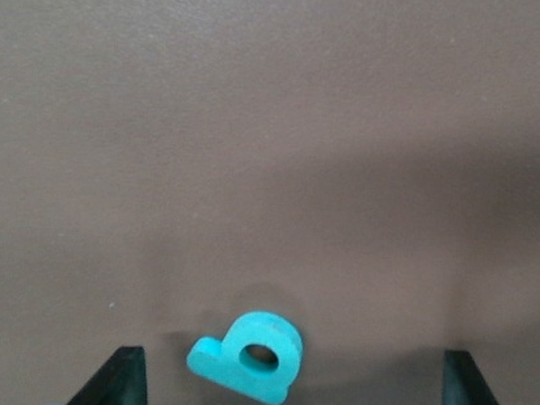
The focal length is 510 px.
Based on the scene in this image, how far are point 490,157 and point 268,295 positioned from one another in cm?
7.6

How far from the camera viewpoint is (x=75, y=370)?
17.7cm

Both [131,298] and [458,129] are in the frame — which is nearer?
[458,129]

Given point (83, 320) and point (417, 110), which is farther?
point (83, 320)

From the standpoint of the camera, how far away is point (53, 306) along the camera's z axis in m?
0.17

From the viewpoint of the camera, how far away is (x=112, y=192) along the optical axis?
0.16m

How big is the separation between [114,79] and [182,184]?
0.04 metres

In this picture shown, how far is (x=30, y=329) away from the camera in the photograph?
0.18 m

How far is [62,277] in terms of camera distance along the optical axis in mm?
169

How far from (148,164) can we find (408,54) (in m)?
0.08

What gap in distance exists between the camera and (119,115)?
153 mm

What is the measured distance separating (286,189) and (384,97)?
0.125 feet

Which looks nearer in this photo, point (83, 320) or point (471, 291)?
point (471, 291)

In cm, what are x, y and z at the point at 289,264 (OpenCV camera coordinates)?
(0.6, 1.8, 15.2)

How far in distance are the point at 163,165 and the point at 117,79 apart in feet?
0.09

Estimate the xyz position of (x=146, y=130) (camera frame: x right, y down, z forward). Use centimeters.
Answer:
(-3.6, -2.1, 15.2)

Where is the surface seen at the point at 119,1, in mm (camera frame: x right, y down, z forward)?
(-42, -56, 145)

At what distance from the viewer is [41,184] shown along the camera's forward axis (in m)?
0.16

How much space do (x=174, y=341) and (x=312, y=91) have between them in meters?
0.09

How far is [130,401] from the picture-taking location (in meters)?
0.15

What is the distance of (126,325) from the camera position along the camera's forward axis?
16.9 centimetres
